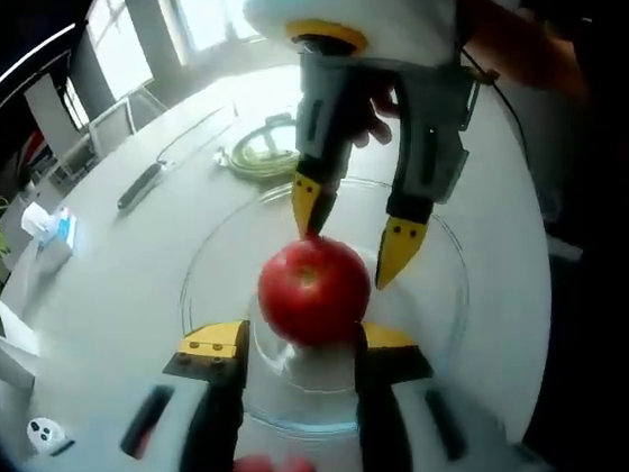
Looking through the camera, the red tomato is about 0.121 m away.
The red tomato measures 0.065 m across.
